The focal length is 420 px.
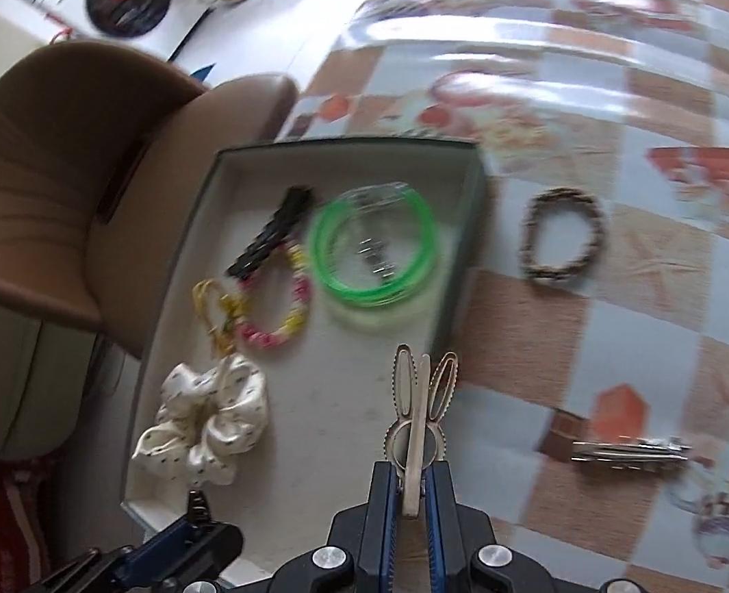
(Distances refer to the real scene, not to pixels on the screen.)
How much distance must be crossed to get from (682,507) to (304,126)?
376mm

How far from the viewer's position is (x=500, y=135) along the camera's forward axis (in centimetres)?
25.8

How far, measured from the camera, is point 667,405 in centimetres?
17.0

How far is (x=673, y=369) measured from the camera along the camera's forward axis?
174 millimetres

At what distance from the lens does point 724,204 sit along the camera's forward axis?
0.600 feet

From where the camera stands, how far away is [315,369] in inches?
10.08

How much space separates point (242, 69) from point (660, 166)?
1.66 meters

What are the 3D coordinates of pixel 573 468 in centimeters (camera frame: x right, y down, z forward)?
(10.6, 8.5, 18.2)

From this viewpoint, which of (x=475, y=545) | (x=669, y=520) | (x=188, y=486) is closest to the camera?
(x=475, y=545)

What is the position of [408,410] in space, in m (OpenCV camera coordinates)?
(0.014, 0.036, 0.128)

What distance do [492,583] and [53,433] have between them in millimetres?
1552

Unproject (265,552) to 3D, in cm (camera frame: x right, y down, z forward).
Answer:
(-7.0, 16.4, 23.6)

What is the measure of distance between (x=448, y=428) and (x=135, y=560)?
18.1 centimetres

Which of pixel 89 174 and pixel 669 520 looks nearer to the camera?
pixel 669 520

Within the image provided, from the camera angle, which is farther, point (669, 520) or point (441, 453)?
point (669, 520)

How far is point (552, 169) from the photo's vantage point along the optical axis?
0.24 metres

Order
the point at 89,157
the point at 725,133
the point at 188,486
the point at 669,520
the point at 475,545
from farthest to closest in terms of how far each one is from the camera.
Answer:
1. the point at 89,157
2. the point at 188,486
3. the point at 725,133
4. the point at 669,520
5. the point at 475,545

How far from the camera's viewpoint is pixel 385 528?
0.08 metres

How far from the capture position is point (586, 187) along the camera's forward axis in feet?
0.73

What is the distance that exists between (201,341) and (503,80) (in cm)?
29.7

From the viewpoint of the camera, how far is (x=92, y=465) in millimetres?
1198

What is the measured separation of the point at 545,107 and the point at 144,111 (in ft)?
2.47

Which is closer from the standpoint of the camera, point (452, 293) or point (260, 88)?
point (452, 293)
